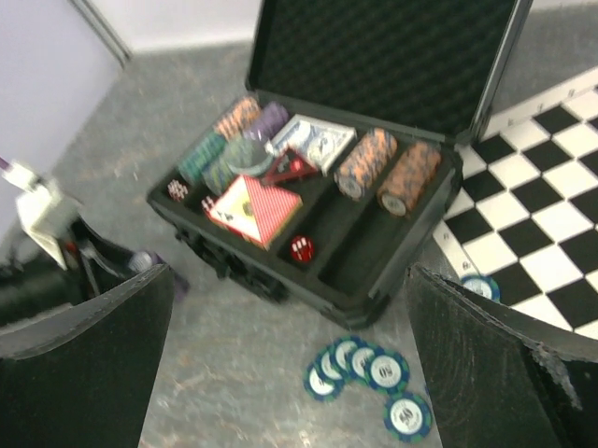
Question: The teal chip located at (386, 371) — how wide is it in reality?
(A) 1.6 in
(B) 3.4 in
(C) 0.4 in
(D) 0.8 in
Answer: A

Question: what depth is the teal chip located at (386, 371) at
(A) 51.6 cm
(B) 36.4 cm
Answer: B

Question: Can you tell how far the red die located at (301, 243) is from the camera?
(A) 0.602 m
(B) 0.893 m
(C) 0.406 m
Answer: C

